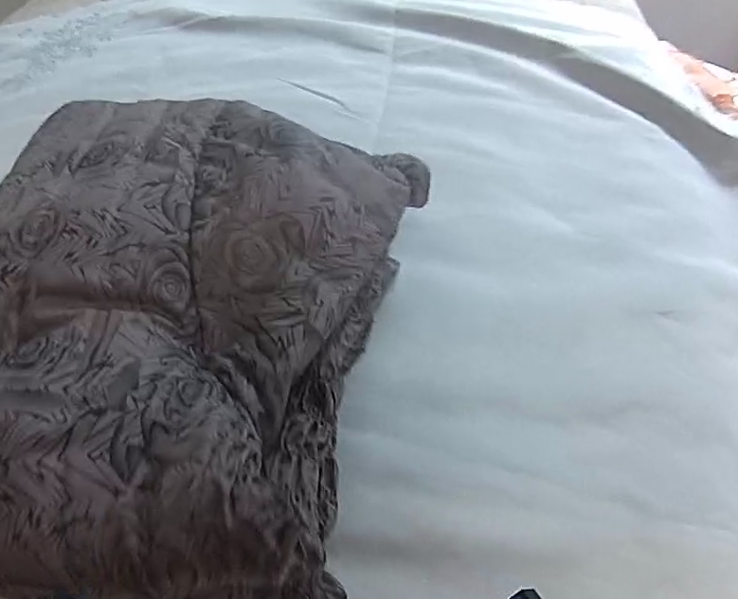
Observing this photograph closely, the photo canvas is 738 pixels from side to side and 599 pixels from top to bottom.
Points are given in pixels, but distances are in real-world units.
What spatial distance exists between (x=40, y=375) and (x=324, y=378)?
102 mm

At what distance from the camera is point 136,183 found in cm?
24.3

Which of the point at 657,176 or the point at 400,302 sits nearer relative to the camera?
the point at 400,302

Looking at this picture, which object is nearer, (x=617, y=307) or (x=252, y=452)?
(x=252, y=452)

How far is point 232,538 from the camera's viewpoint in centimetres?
15.4

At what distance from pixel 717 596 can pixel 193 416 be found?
247 millimetres

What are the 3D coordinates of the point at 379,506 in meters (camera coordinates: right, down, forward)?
(0.005, 0.090, 0.244)

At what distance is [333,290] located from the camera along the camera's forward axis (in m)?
0.21

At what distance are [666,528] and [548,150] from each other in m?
0.28

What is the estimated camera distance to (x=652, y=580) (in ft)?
0.72

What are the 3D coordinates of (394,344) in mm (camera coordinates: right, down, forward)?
(13, 23, 298)

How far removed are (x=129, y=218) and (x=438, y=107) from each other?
297 mm

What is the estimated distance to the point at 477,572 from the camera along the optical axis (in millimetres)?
224

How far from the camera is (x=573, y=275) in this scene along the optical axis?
0.33 metres

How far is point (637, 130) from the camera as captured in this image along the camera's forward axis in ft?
1.48

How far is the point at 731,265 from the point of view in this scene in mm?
353

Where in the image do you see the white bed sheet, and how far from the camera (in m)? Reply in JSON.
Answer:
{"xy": [625, 380], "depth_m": 0.288}

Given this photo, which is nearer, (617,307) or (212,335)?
(212,335)
